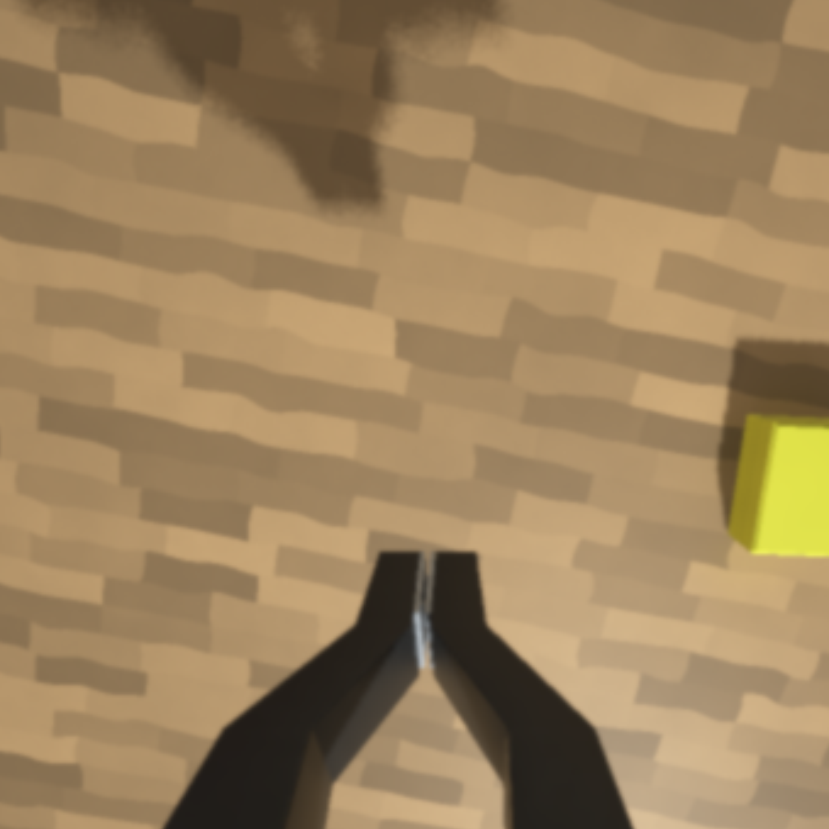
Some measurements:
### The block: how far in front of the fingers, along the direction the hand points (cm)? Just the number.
5.5

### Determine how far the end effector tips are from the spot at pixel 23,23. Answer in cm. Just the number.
20.7

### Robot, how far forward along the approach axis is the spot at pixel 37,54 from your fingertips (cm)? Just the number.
13.0

